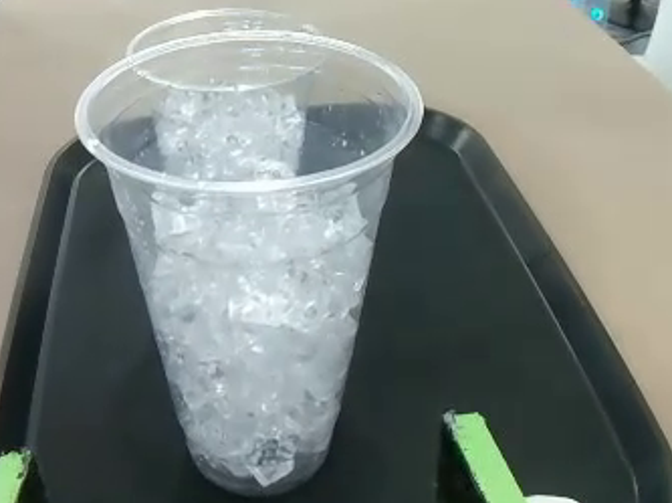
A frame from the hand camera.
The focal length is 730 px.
i need the depth for the taller iced cup seen at [253, 283]
In meters, please. Return JSON.
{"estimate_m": 0.187}

Which has the larger distance to the camera, the spot at pixel [225, 312] or the spot at pixel [507, 130]? Return JSON.
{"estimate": "spot at pixel [507, 130]"}

What is the depth value of the spot at pixel [182, 95], in meters? Return JSON.
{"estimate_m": 0.219}

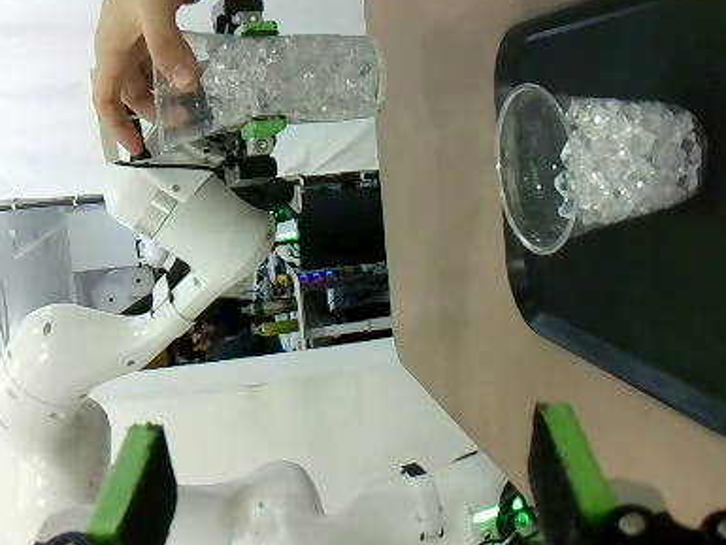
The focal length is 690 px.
i need the depth for the spot at pixel [660, 59]
In meters, please. Return JSON.
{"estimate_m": 0.421}

Which has the larger distance to the camera, the spot at pixel [642, 123] or the spot at pixel [389, 419]? Return JSON.
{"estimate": "spot at pixel [389, 419]"}

What is the depth value of the tray seen at [723, 49], in meters? Return JSON.
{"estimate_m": 0.354}

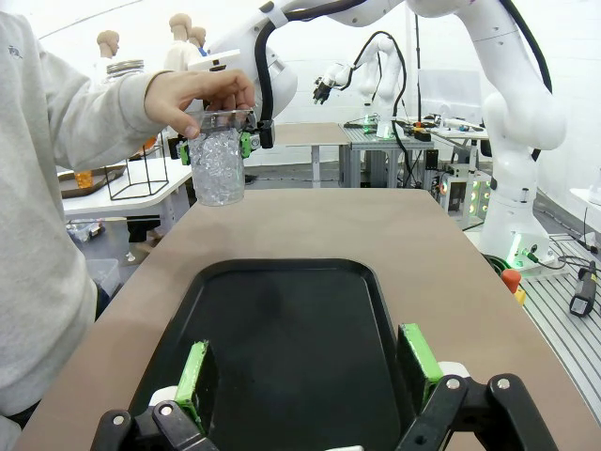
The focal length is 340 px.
i need the depth for the spot at pixel [482, 203]
In meters, please. Return JSON.
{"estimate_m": 2.599}

Which has the larger distance to the camera, the spot at pixel [133, 125] or the spot at pixel [454, 34]? Return JSON.
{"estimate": "spot at pixel [454, 34]"}

What is the depth value of the spot at pixel [33, 392], in meters? Return JSON.
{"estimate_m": 0.324}

